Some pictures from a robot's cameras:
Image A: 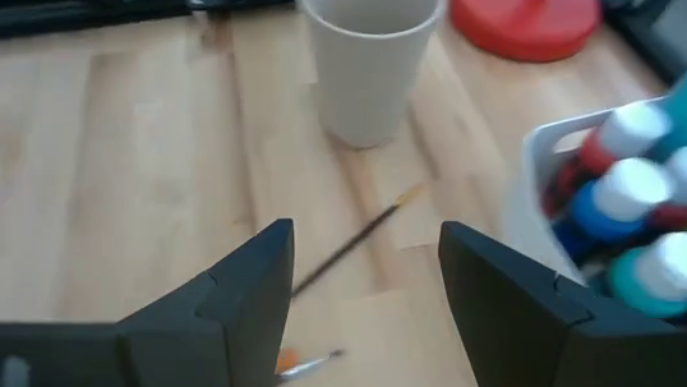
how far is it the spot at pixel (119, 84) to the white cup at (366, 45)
261 millimetres
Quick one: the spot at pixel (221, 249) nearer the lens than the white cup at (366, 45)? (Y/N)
N
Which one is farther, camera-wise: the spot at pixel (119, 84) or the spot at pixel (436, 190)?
the spot at pixel (119, 84)
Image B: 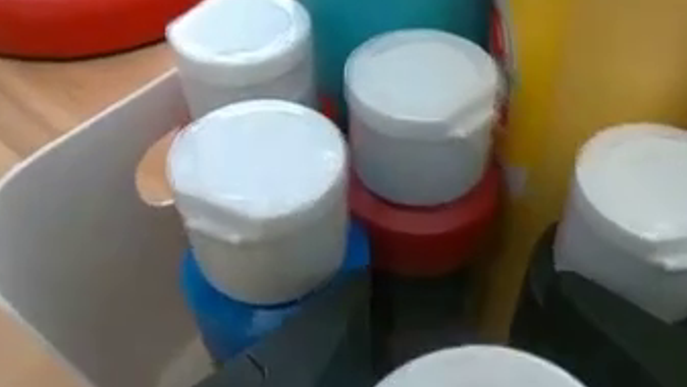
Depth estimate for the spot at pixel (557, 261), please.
107 millimetres
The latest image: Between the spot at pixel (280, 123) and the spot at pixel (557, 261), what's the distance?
51 millimetres
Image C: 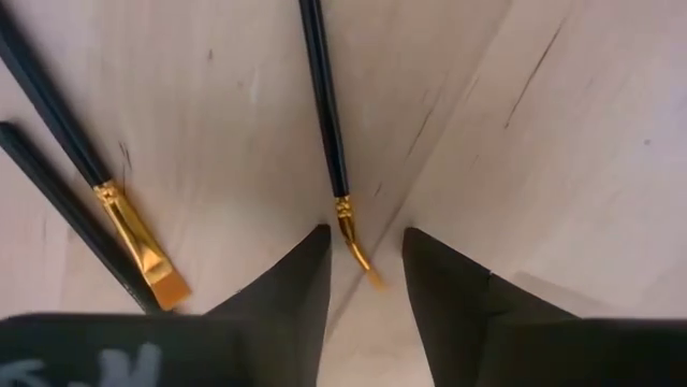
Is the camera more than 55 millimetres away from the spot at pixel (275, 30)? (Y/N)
Y
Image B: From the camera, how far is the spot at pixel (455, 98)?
111 millimetres
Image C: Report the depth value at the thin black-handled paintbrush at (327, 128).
86 millimetres
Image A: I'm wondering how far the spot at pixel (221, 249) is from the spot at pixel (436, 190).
166 millimetres
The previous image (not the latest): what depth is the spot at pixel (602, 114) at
109 millimetres
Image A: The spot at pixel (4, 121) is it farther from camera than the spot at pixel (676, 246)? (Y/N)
Y
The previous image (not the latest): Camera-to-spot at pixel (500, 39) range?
119 millimetres
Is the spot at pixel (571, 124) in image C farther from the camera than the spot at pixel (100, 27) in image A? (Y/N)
N
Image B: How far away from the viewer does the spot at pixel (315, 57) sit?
142 millimetres
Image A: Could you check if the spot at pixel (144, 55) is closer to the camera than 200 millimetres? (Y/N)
N
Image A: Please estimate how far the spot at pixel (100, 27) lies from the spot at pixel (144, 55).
72 millimetres
